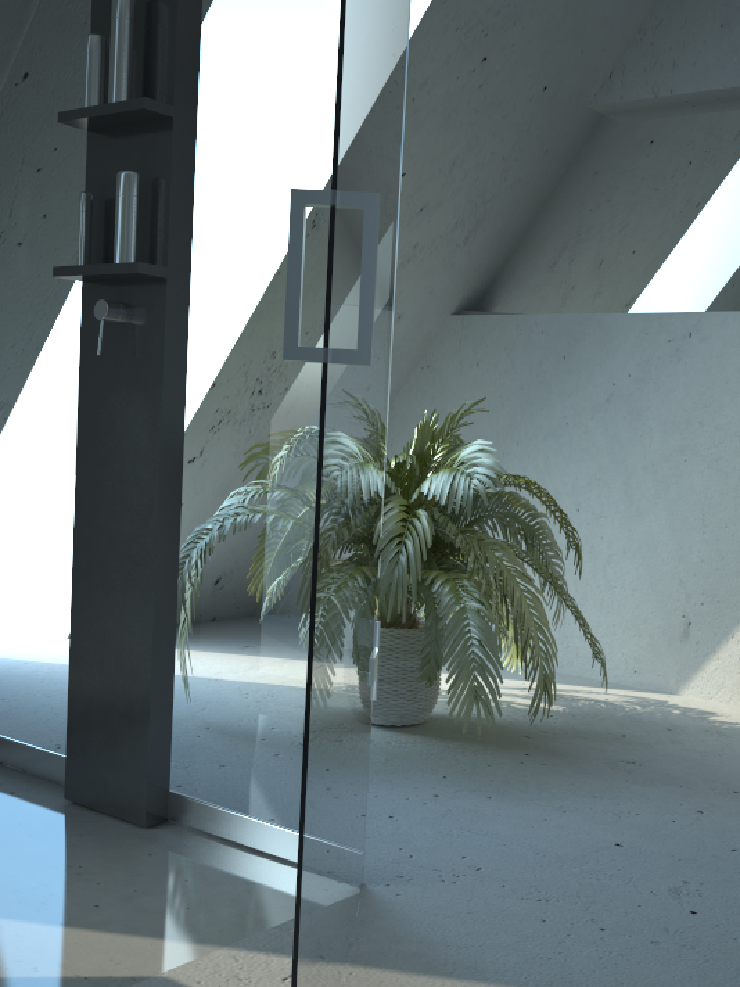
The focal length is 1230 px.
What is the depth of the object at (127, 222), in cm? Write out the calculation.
Edge pixels: (127, 170), (124, 263)
True size: about 17.5 cm
Size in the image = sqrt((127 - 124)^2 + (263 - 170)^2) = 93 px
Depth = focal length * true size / size in the image = 1230 * 17.5 / 93 = 231.5 cm
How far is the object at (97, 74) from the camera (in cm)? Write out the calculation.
Edge pixels: (97, 34), (94, 106)
True size: about 13.8 cm
Size in the image = sqrt((97 - 94)^2 + (106 - 34)^2) = 72 px
Depth = focal length * true size / size in the image = 1230 * 13.8 / 72 = 235.8 cm
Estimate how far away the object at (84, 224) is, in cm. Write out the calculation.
Edge pixels: (86, 192), (84, 265)
True size: about 14.2 cm
Size in the image = sqrt((86 - 84)^2 + (265 - 192)^2) = 73 px
Depth = focal length * true size / size in the image = 1230 * 14.2 / 73 = 239.3 cm
